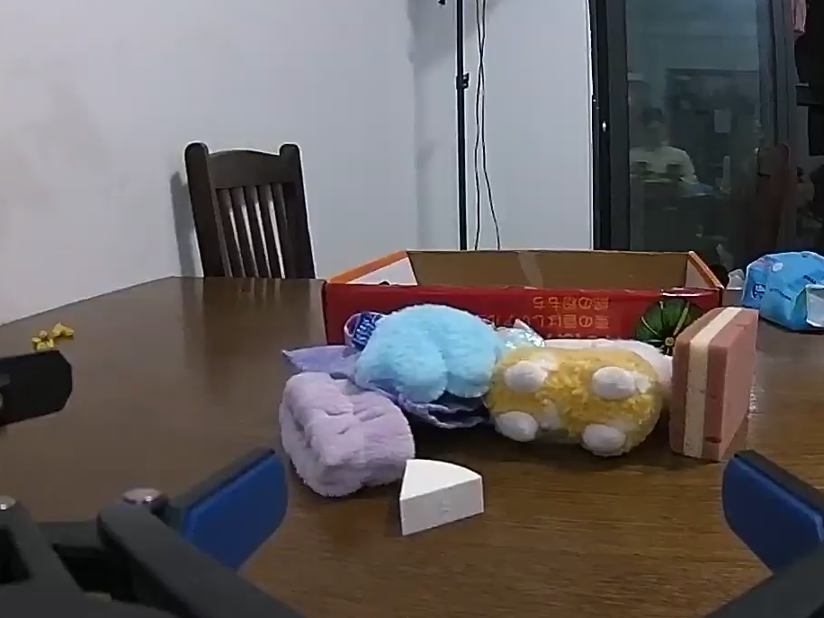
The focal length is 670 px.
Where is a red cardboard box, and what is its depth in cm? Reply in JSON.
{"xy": [506, 299], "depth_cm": 51.5}
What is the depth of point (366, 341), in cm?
43.3
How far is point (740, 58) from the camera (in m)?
2.032
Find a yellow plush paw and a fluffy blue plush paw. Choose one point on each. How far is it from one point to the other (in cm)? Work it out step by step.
Yellow plush paw: pixel (577, 391), depth: about 36.0 cm
Fluffy blue plush paw: pixel (429, 351), depth: about 38.6 cm
Gap in the image plane: about 8.6 cm
Depth gap = 38.6 - 36.0 = 2.6 cm
Distance = sqrt(gap in the image plane^2 + depth gap^2) = sqrt(8.6^2 + 2.6^2) = 9.0 cm
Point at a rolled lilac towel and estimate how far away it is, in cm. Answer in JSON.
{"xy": [344, 445], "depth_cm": 31.6}
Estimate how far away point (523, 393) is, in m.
0.369
